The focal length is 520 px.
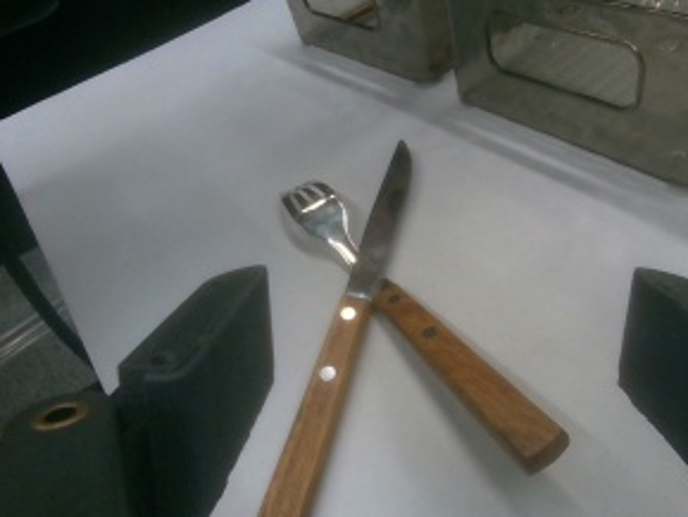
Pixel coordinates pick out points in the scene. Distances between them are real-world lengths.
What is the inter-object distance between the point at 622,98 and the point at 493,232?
86mm

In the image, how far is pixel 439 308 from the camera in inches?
8.35

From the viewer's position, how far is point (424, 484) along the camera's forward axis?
167mm

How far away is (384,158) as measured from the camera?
292mm

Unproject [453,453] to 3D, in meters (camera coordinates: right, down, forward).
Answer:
(0.037, 0.066, 0.171)

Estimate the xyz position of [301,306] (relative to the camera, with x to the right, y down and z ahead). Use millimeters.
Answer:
(-18, 21, 234)

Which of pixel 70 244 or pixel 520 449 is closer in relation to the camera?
pixel 520 449

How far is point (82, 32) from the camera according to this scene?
107.4cm

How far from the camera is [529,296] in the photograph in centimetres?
20.3

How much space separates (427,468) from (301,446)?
0.043 metres

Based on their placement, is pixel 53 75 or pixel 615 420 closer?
pixel 615 420

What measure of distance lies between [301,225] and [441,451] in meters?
0.125

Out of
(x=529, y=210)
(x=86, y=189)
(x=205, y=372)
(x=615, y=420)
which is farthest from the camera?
(x=86, y=189)

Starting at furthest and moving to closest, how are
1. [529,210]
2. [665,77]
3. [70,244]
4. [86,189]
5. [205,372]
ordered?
[86,189], [70,244], [529,210], [665,77], [205,372]

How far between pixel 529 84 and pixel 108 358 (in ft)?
0.782

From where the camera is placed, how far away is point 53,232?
1.083 feet

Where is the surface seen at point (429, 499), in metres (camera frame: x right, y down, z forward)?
(0.028, 0.077, 0.163)

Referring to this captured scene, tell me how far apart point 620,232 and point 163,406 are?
0.204 metres

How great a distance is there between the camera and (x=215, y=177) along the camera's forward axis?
1.060 ft

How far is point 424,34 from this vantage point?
30.5 cm

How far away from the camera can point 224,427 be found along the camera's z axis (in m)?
0.080

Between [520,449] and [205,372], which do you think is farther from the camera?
[520,449]

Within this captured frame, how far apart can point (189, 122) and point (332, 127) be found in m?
0.115
